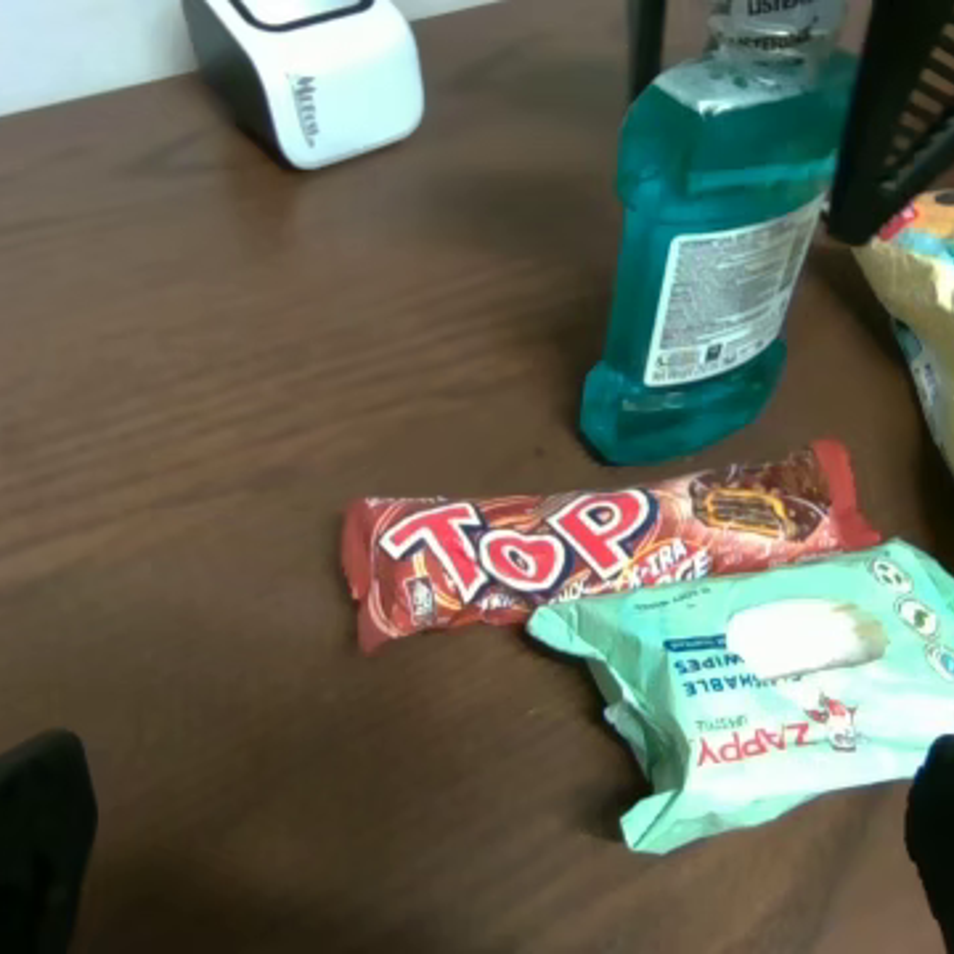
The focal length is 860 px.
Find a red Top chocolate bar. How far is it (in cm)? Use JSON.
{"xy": [451, 560], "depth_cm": 25.6}
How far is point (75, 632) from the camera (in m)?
0.261
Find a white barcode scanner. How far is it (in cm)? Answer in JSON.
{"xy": [311, 62], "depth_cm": 41.2}
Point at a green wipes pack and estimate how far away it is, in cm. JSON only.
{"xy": [788, 677], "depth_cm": 21.7}
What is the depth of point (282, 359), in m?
0.348
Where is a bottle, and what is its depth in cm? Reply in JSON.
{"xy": [735, 123], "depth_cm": 23.0}
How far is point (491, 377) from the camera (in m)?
0.342
